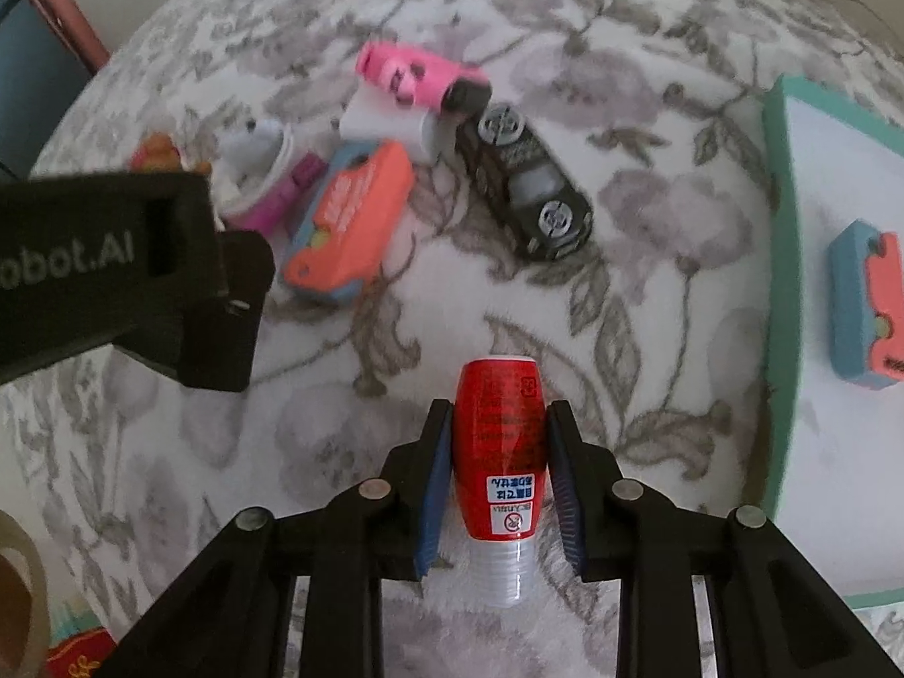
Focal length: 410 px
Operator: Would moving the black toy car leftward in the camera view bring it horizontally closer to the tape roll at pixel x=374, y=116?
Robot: Yes
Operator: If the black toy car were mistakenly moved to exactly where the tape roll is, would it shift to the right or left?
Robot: Left
